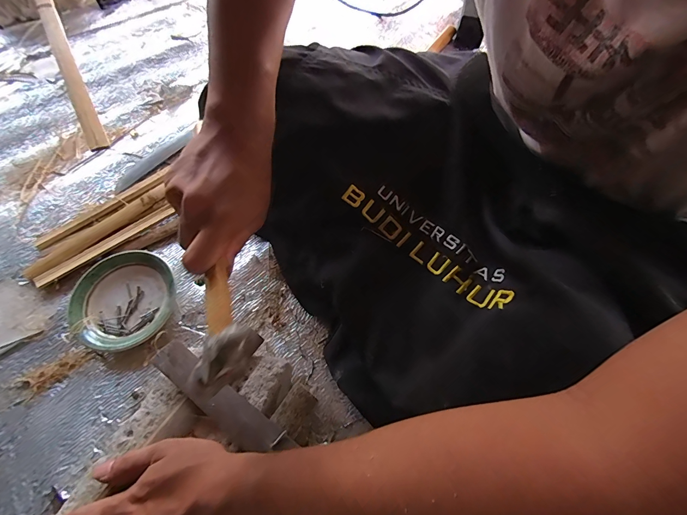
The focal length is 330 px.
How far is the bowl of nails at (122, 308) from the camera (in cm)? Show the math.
Edge pixels: (68, 304), (176, 304)
Actual size: about 14.4 cm
Apparent size = 176 - 68 = 108 px
Distance = focal length * actual size / apparent size = 330 * 14.4 / 108 = 44.0 cm
